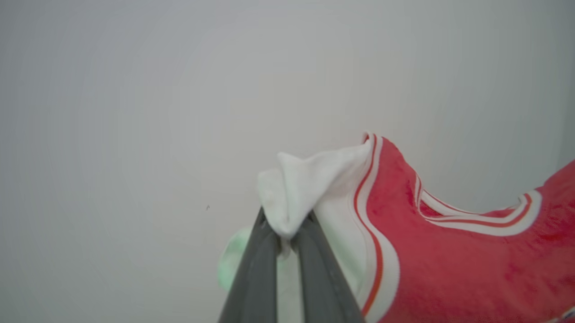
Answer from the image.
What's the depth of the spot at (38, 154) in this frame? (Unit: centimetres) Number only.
27.6
